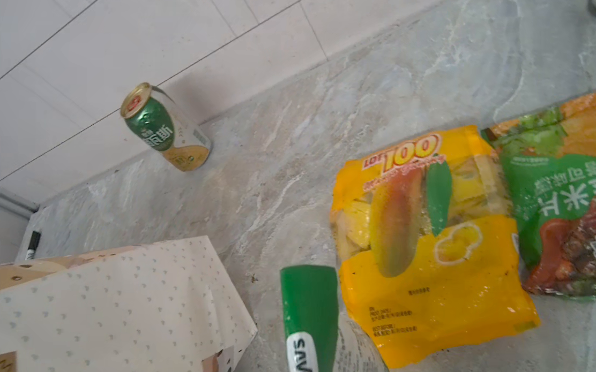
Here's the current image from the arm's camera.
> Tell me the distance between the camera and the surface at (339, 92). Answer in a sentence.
Seen from the camera, the surface at (339, 92) lies at a depth of 47.9 centimetres.
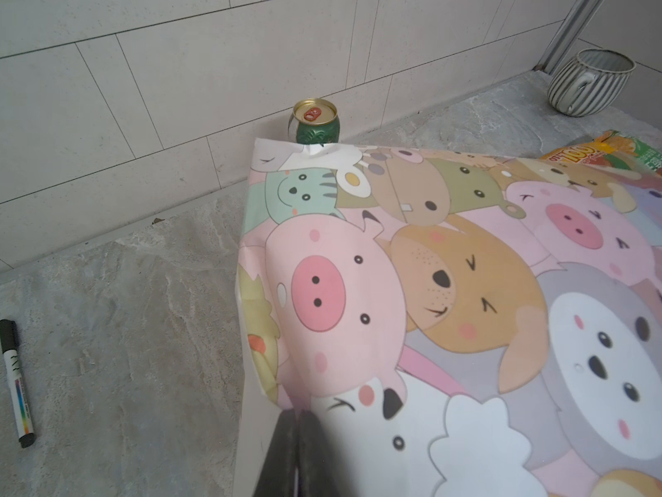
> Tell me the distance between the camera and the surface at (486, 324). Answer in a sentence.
Seen from the camera, the surface at (486, 324) lies at a depth of 10.7 centimetres.
